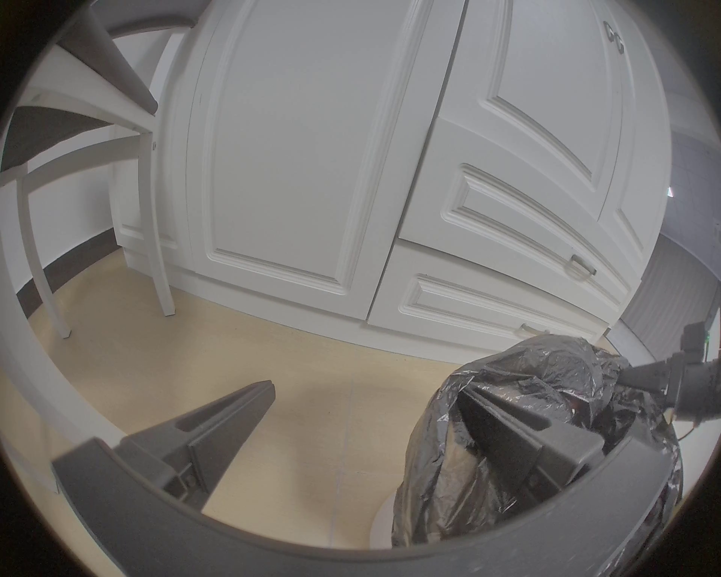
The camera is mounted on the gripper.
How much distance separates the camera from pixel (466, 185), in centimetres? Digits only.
23.3
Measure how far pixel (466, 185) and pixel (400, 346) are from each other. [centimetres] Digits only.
34.3
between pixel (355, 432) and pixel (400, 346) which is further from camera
pixel (400, 346)
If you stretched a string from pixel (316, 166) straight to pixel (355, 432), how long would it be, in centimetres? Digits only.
41.4
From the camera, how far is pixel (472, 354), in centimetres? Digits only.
42.7
